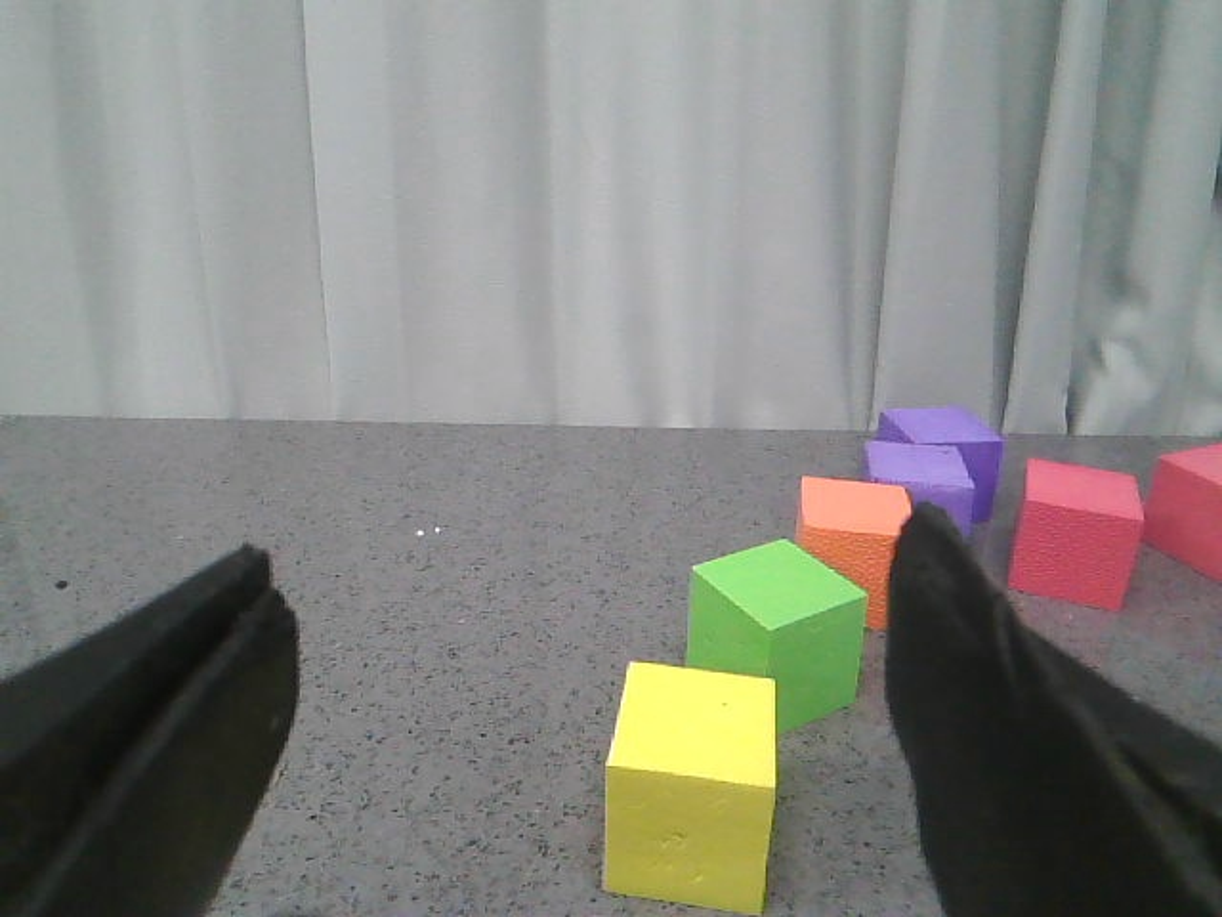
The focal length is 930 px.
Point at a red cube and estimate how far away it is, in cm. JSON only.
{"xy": [1186, 491], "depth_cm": 58.4}
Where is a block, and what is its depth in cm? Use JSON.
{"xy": [694, 746], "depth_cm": 34.4}
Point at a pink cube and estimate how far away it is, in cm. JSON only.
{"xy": [1079, 516], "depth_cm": 52.8}
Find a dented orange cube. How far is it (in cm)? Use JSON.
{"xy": [850, 520], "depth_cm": 50.8}
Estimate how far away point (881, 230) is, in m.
0.73
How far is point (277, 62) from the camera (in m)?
0.69
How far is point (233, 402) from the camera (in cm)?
77.7
